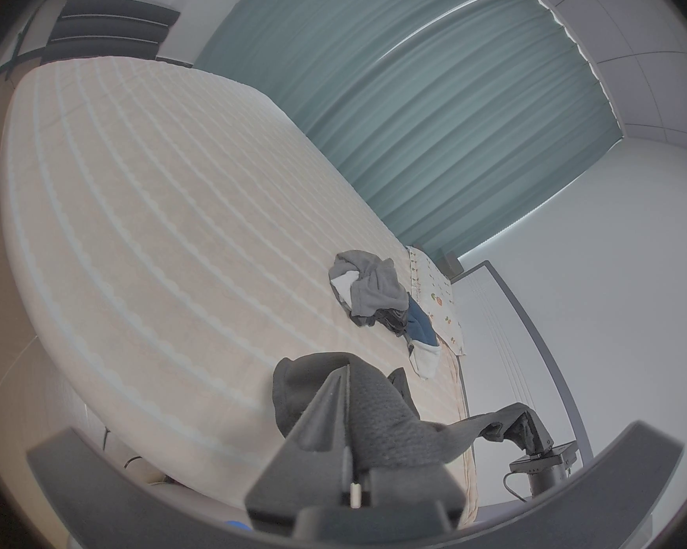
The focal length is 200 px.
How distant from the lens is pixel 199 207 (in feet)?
1.157

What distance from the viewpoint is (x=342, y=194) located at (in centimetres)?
104.4

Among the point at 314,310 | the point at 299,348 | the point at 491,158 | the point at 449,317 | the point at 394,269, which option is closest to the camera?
the point at 299,348

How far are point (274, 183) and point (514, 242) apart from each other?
5.421 ft

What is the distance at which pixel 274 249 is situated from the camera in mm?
461

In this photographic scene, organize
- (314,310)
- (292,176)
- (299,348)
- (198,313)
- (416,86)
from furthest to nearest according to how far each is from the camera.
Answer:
(416,86) > (292,176) > (314,310) > (299,348) > (198,313)

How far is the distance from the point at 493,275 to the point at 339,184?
1.171m

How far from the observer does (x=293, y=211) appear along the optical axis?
0.605m

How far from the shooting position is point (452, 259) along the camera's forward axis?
162.7cm

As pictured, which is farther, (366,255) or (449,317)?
(449,317)

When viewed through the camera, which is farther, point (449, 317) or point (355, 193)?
point (355, 193)

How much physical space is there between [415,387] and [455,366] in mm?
474

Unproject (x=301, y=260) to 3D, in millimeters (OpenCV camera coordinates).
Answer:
(-108, -35, 513)

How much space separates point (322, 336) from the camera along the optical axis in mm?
433

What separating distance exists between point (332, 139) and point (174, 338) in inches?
66.03

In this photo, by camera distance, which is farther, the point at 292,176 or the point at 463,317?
the point at 463,317

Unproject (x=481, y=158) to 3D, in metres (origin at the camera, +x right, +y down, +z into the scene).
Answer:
(1.055, -0.892, 1.221)

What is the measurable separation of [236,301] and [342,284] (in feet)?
0.908

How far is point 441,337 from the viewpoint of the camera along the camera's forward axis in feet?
3.109

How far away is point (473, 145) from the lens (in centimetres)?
119.2

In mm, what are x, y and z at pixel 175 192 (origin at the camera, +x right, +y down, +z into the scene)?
(-337, -159, 320)

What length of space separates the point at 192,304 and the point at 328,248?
1.435 ft

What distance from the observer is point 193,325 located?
25.6cm
